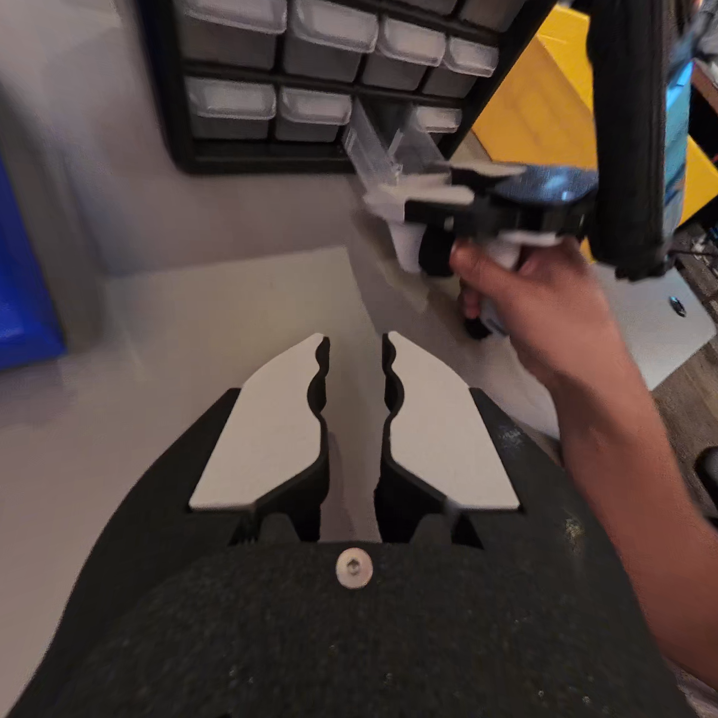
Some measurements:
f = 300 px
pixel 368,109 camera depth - 25.1cm
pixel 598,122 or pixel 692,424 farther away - pixel 692,424
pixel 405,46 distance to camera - 20.1cm
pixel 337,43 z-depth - 18.0cm
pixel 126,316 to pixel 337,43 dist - 20.5cm
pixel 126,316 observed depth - 17.6cm
